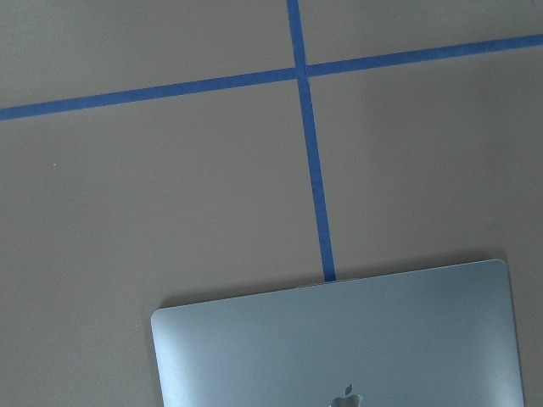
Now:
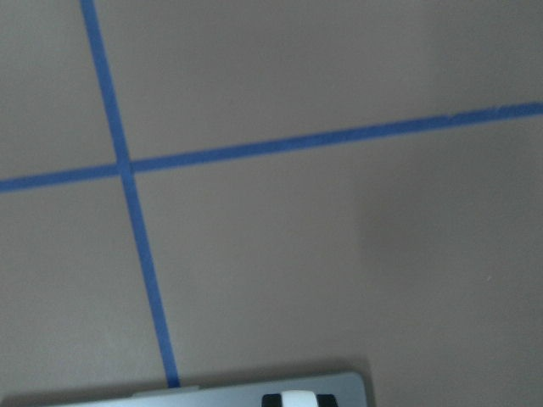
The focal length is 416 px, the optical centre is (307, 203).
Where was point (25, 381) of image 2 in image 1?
[184, 276]
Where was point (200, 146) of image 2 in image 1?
[367, 57]
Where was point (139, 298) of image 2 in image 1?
[304, 194]
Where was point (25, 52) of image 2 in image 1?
out of view
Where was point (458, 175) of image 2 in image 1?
out of view
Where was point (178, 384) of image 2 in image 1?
[334, 277]
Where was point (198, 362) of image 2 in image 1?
[355, 257]
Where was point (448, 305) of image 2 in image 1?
out of view
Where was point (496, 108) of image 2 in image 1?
out of view
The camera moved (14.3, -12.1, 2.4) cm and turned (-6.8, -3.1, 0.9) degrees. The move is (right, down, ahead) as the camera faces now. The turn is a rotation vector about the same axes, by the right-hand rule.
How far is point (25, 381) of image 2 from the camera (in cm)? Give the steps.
Match in image 1: (184, 276)
Lens distortion: small
Corrected for the turn = (184, 276) rotated by (6.8, 3.1, -0.9) degrees = (210, 227)
Parallax in x = 210 - 25 = 185 px
Pixels from centre = 210 - 307 = -97 px
Depth = (focal length * move right - pixels from centre * move ahead) / parallax = (416 * 14.3 - (-97) * 2.4) / 185 = (5948.8 - (-232.8)) / 185 = 6181.6 / 185 = 33.4 cm
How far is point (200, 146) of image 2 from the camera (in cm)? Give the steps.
Match in image 1: (367, 57)
Lens distortion: small
Corrected for the turn = (367, 57) rotated by (6.8, 3.1, -0.9) degrees = (391, -4)
Parallax in x = 391 - 200 = 191 px
Pixels from centre = 391 - 307 = 84 px
Depth = (focal length * move right - pixels from centre * move ahead) / parallax = (416 * 14.3 - 84 * 2.4) / 191 = (5948.8 - 201.6) / 191 = 5747.2 / 191 = 30.1 cm
